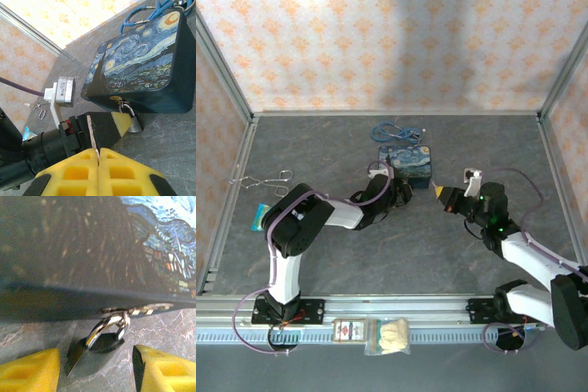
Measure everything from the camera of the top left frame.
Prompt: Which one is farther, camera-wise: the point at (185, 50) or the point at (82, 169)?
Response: the point at (185, 50)

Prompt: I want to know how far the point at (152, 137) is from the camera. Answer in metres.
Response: approximately 0.239 meters

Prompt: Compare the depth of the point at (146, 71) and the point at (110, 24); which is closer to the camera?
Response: the point at (146, 71)

